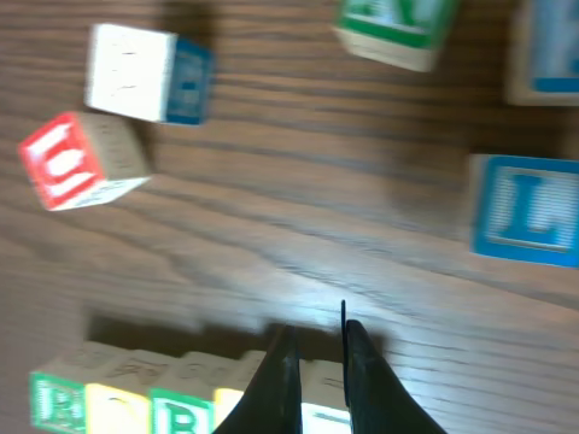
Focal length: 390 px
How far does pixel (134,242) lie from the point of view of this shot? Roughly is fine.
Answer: 19 cm
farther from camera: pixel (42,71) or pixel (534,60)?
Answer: pixel (42,71)
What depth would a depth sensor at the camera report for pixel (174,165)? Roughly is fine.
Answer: 18 cm
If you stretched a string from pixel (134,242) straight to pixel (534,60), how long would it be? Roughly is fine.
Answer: 17 cm
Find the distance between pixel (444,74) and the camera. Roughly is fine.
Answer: 14 cm
